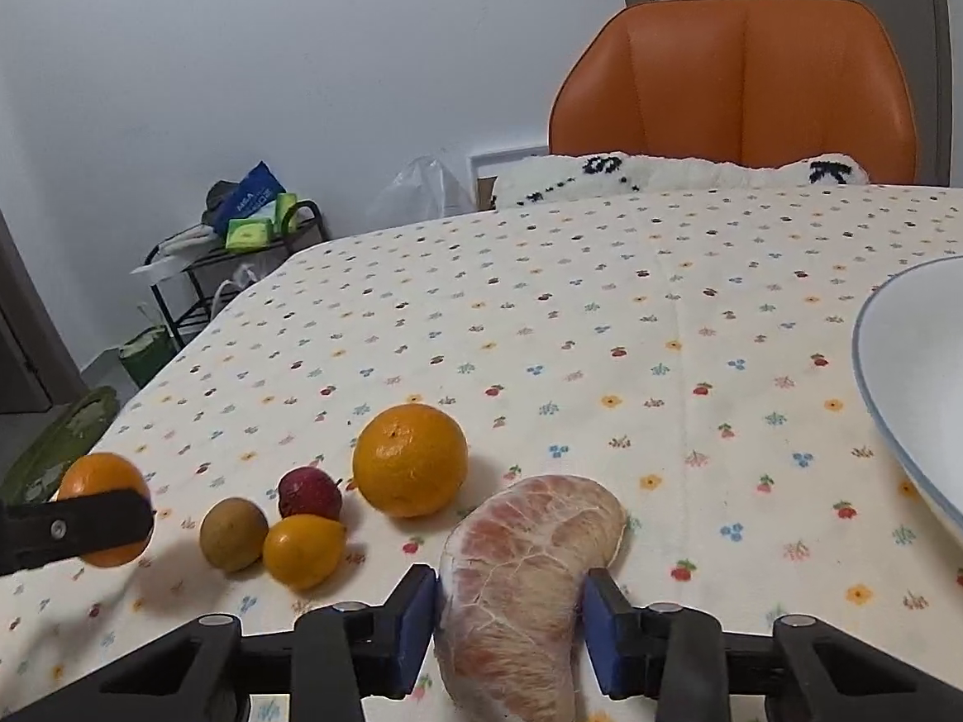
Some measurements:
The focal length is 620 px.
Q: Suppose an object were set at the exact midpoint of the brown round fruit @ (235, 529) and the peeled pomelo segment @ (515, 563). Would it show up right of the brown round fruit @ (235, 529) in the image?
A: yes
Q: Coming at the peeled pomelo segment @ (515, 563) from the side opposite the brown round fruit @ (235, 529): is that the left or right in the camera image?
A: right
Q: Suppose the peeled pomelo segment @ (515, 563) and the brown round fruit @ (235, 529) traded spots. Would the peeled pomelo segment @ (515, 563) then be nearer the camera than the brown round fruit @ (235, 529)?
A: no
